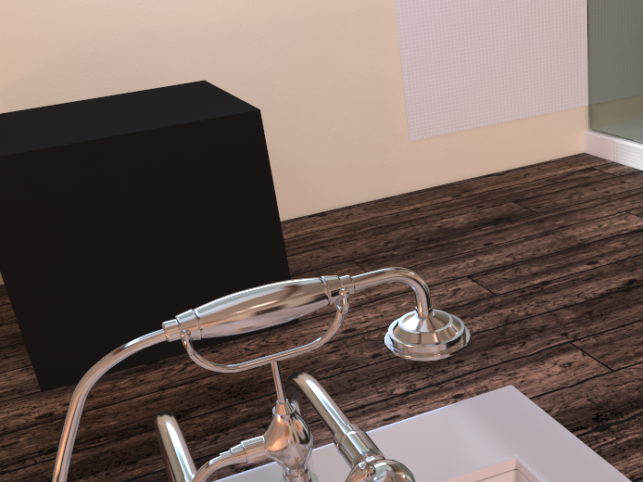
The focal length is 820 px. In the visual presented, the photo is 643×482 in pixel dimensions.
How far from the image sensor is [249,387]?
2.53m

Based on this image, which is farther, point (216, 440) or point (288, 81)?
point (288, 81)

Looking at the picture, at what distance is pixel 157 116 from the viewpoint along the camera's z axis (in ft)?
8.78

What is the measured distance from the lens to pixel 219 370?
2.06ft

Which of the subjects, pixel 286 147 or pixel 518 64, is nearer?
pixel 286 147

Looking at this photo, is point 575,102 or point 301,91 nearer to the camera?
point 301,91

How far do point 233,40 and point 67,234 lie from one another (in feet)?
4.72

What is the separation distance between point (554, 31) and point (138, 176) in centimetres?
253

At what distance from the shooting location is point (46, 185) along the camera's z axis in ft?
8.01

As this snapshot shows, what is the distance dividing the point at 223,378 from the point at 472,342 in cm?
80

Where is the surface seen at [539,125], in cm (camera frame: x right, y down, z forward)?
(115, -61, 429)

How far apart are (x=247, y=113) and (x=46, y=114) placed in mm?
830

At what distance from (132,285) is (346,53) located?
1690 millimetres

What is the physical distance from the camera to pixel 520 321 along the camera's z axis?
8.86ft

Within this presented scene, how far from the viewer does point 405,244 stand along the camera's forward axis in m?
3.48

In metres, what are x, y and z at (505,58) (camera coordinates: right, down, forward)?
(0.93, -0.92, 4.08)

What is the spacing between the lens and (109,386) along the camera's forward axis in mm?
2647

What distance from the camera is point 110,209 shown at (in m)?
2.53

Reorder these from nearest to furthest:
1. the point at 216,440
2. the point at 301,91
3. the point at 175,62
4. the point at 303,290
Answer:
the point at 303,290, the point at 216,440, the point at 175,62, the point at 301,91

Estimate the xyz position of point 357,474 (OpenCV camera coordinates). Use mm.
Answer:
(29, 190, 670)

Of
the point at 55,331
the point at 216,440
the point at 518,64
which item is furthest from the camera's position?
the point at 518,64

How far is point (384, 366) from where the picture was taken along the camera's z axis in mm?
2541

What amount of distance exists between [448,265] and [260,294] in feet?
8.71
